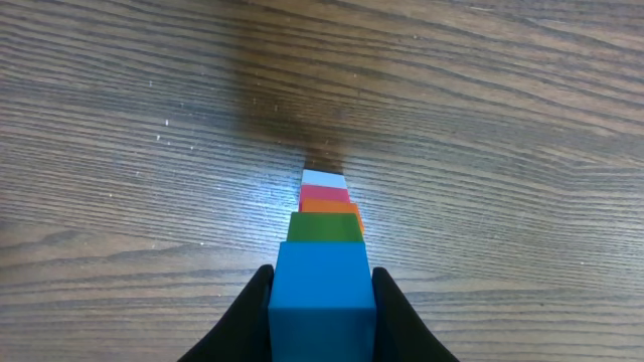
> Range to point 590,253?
22.4 cm
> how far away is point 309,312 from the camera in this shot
8.2 cm
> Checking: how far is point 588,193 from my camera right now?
21.1 cm
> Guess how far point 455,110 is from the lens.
19.5 cm
